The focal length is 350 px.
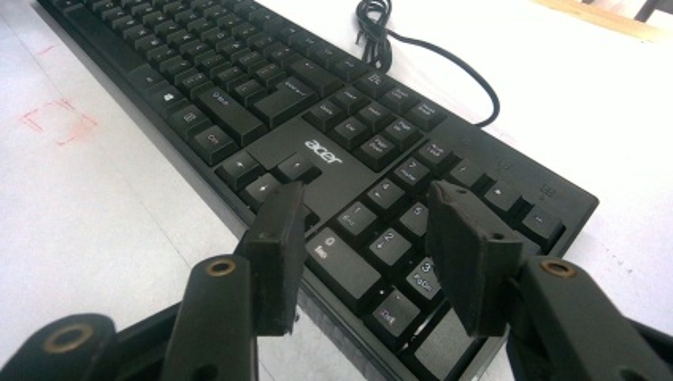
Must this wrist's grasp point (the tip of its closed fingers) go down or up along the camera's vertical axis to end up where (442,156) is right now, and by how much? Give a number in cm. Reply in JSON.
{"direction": "up", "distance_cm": 2.3}

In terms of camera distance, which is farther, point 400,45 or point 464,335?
point 400,45

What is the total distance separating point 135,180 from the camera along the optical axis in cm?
18.6

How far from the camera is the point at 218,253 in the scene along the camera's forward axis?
16.0cm

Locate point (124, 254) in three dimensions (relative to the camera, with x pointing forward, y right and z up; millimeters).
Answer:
(158, -97, -30)

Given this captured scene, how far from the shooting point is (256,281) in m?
0.072

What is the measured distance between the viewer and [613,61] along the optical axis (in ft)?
0.933

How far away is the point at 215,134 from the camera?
0.590 feet

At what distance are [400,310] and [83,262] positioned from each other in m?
0.142

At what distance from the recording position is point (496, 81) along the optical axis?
0.259 meters

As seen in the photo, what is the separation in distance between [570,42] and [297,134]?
0.276 meters

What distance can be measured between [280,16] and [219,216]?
0.168 m

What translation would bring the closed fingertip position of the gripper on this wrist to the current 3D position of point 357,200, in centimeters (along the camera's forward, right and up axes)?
(4.6, 0.1, 0.2)

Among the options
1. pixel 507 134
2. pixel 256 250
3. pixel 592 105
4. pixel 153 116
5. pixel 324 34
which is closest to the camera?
pixel 256 250

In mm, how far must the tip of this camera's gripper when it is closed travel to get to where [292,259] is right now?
38

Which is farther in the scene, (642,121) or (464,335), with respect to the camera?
(642,121)

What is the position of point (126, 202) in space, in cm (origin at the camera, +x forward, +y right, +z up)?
(17.6, -10.8, -0.6)

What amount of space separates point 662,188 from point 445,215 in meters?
0.194

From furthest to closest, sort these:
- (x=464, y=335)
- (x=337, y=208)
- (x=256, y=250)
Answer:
(x=337, y=208) > (x=464, y=335) > (x=256, y=250)

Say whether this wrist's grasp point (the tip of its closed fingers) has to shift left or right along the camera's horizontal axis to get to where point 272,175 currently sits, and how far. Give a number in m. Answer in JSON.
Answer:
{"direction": "left", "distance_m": 0.039}

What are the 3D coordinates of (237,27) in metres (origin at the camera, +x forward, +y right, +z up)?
(0.245, -0.070, 0.115)

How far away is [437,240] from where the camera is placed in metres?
0.094

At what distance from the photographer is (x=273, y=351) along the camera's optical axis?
13.4 cm

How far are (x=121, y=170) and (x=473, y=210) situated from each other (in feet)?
0.610

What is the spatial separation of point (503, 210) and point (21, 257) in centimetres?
22.0

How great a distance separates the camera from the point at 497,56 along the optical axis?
28.2 cm

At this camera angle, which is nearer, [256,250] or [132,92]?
[256,250]
